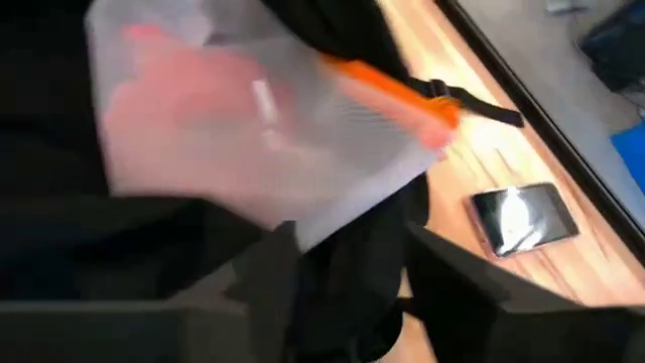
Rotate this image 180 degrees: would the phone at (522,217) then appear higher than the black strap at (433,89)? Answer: Yes
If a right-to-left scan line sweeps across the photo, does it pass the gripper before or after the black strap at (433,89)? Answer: After
